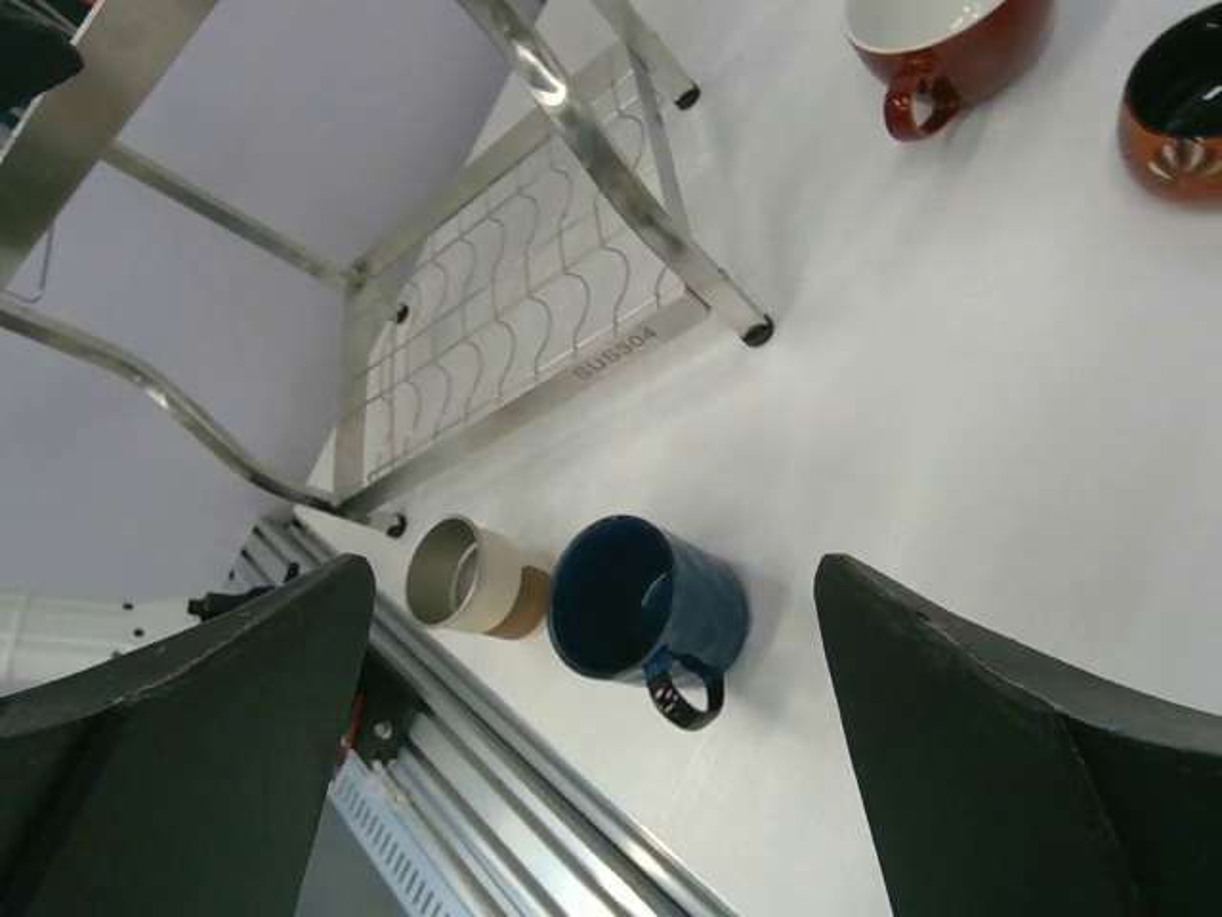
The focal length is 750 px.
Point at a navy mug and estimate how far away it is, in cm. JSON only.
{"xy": [642, 602], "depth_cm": 47.3}
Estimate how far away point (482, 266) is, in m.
0.680
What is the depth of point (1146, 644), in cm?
31.6
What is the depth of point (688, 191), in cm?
59.8
